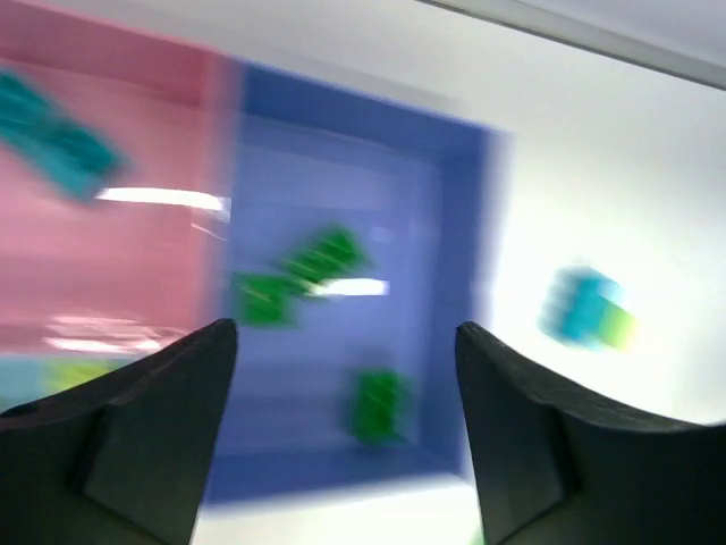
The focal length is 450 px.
(1) you're the gripper. is the green lego seen at x=263, y=294 less than 20 centimetres from your fingertips? True or false?
Solution: True
